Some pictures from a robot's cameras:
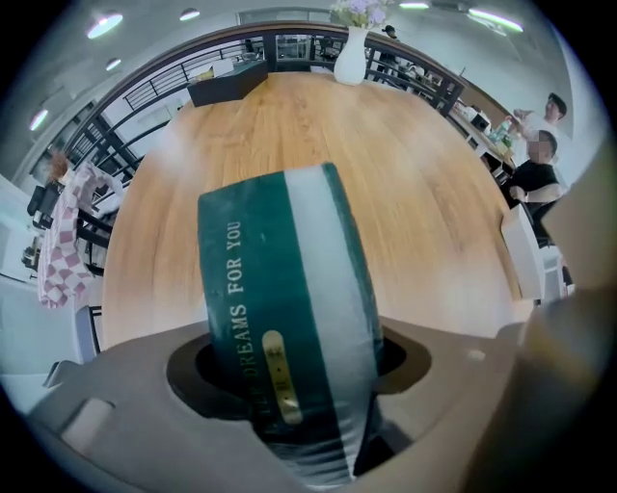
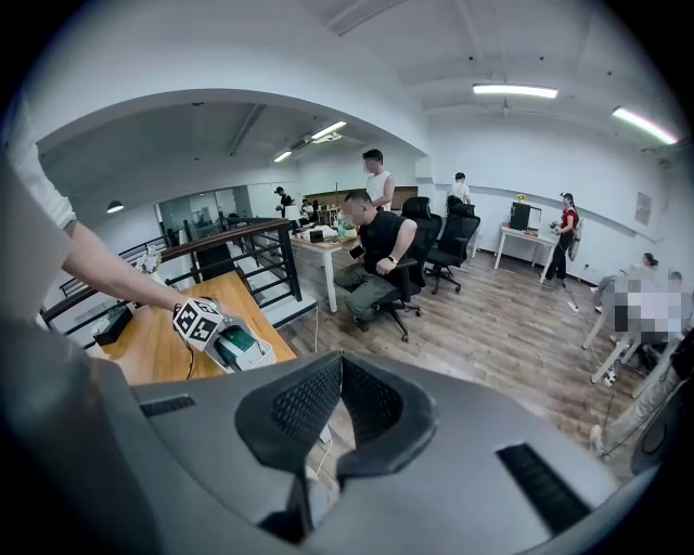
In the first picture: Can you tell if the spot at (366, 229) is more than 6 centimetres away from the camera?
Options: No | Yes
Yes
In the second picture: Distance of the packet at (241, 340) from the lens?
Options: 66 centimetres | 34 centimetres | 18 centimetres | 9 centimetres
34 centimetres
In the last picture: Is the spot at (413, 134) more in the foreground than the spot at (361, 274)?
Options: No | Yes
No
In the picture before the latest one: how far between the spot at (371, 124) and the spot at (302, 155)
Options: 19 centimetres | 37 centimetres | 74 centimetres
19 centimetres
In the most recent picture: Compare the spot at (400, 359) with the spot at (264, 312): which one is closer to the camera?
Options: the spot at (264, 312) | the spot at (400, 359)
the spot at (400, 359)
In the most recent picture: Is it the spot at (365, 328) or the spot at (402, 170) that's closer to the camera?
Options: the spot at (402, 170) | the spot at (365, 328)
the spot at (365, 328)
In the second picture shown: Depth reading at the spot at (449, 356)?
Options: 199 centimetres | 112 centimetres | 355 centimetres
112 centimetres
